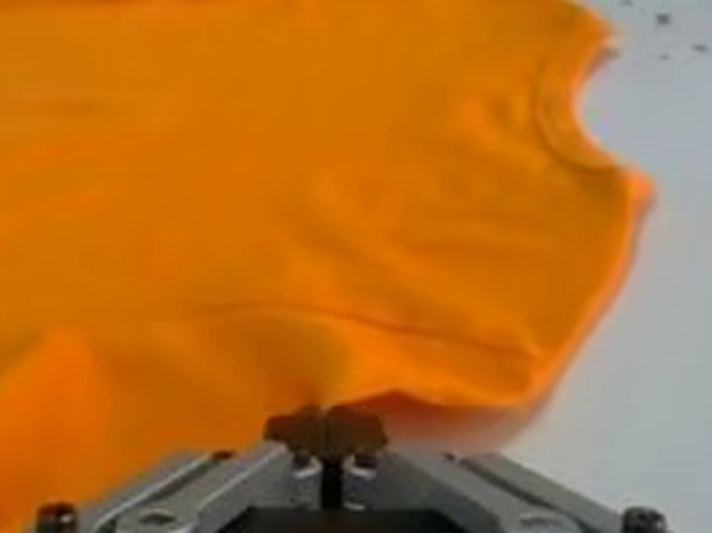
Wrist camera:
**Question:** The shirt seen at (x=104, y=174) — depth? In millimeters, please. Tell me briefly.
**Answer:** Maybe 375mm.

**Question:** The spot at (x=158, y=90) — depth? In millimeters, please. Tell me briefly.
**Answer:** Maybe 445mm.

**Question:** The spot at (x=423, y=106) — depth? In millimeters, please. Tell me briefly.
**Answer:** Maybe 409mm.

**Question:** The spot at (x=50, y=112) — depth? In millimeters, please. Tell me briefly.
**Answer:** Maybe 428mm.

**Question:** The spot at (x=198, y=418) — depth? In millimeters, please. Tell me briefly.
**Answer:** Maybe 263mm.

